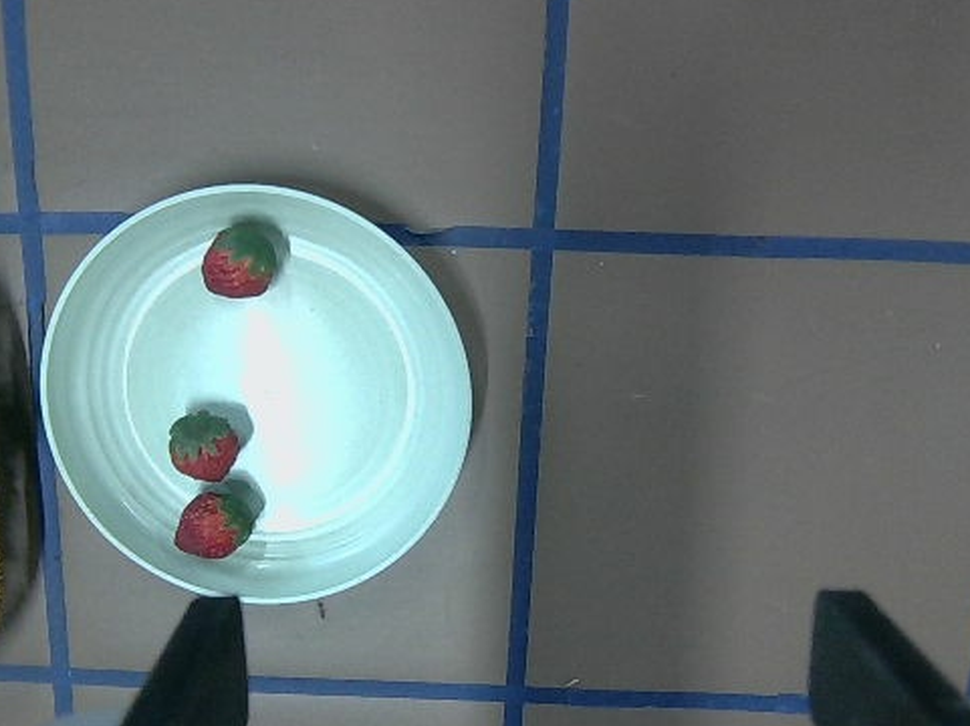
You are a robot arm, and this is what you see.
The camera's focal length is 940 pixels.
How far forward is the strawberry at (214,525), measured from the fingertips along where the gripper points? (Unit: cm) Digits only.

26.4

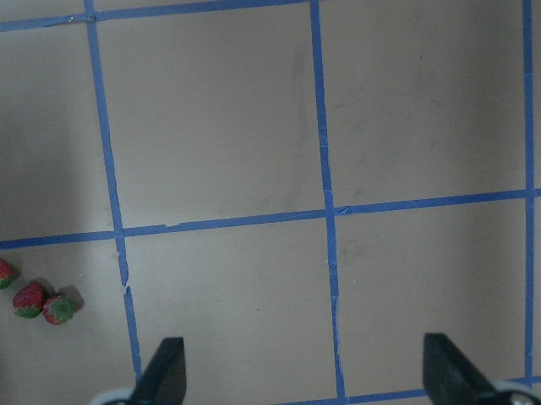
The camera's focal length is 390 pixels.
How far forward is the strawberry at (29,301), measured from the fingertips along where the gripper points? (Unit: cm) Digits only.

26.1

